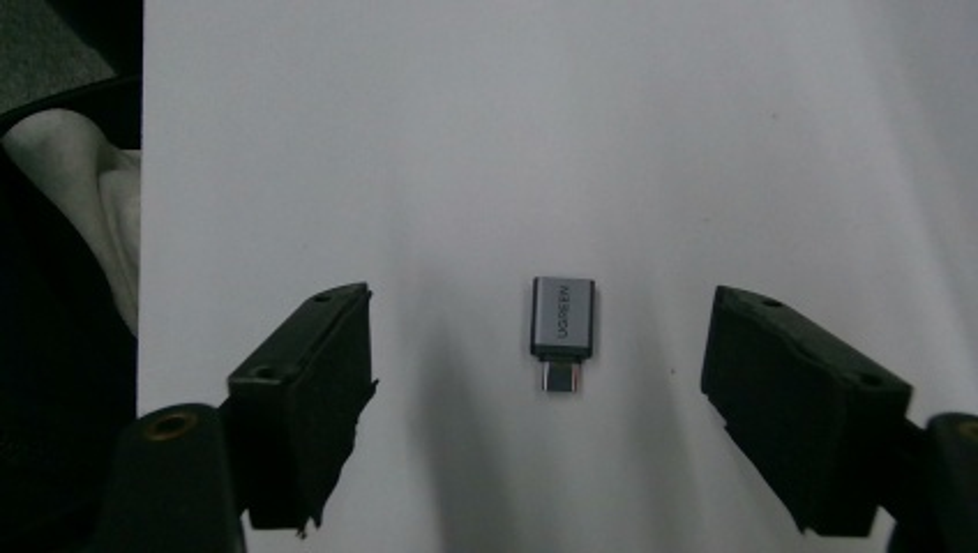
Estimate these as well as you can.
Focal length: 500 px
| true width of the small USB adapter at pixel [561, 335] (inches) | 0.5 |
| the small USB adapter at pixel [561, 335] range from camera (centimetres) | 11.7 |
